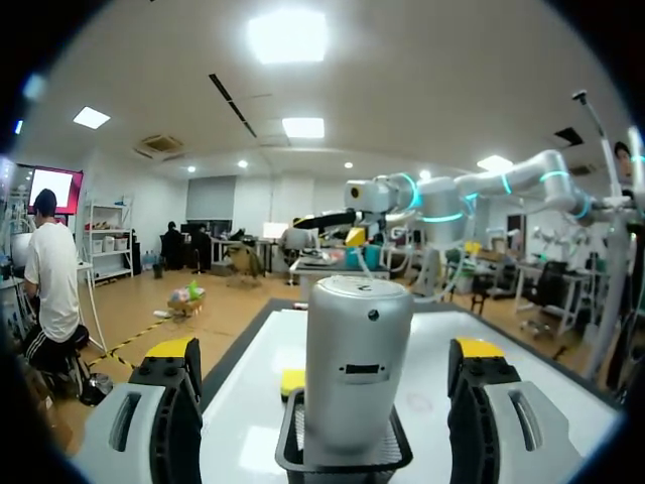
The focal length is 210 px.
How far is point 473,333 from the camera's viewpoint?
0.421 meters

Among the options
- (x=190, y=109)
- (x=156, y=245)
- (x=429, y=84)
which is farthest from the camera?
(x=156, y=245)

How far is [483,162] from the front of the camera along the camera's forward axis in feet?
10.370

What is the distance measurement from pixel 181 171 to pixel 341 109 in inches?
165.07

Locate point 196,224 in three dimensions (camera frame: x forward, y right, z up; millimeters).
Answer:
(4671, -3349, 645)

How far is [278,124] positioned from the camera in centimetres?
275.9

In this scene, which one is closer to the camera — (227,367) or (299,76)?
(227,367)

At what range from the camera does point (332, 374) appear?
7.8 cm

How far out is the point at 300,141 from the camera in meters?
3.429

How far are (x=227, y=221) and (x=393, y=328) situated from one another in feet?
17.747

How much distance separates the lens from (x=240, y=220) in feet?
15.882

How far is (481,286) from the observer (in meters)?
3.327

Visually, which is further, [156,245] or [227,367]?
[156,245]

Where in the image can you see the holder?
(344, 465)

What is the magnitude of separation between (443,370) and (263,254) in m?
4.633

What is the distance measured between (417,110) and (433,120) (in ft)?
1.089

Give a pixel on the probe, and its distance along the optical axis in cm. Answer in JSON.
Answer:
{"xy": [359, 342], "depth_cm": 7.4}

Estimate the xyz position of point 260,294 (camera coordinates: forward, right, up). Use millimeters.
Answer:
(3179, -1052, -707)

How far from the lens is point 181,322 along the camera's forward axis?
182.2 cm
